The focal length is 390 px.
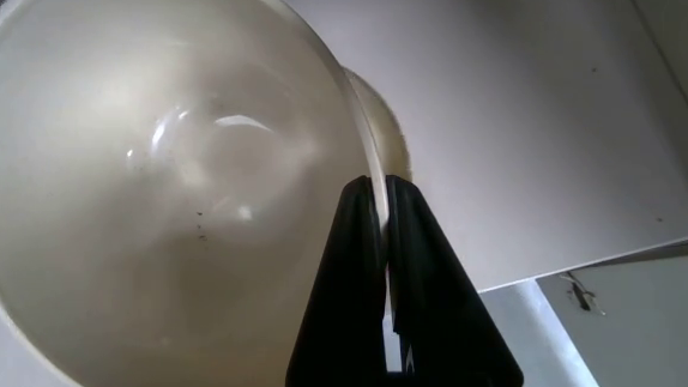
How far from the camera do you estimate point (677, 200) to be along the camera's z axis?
0.556 feet

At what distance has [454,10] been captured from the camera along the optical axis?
0.223m

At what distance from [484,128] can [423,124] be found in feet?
0.103

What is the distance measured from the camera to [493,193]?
0.192 meters

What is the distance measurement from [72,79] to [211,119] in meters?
0.054

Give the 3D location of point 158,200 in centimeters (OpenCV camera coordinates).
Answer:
(-8.6, 0.3, 18.4)

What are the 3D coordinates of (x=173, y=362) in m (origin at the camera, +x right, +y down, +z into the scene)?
(-0.070, 0.070, 0.162)

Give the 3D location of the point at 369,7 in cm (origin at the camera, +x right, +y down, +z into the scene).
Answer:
(1.6, -11.2, 23.7)

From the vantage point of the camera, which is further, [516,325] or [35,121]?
[516,325]

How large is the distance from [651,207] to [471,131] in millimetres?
87

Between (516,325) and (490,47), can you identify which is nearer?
(490,47)

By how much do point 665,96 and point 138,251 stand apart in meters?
0.253

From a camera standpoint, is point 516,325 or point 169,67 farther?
point 516,325

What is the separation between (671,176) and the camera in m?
0.172

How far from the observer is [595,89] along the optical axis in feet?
0.629

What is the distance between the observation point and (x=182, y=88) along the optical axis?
0.174m

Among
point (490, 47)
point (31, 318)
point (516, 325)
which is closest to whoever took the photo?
point (31, 318)

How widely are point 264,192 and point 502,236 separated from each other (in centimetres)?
11.5

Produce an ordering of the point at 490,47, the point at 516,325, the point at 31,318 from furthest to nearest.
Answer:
the point at 516,325 > the point at 490,47 > the point at 31,318

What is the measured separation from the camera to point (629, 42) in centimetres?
19.0

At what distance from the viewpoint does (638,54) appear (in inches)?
7.35

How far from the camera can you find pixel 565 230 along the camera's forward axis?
180 mm

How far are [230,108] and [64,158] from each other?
72mm
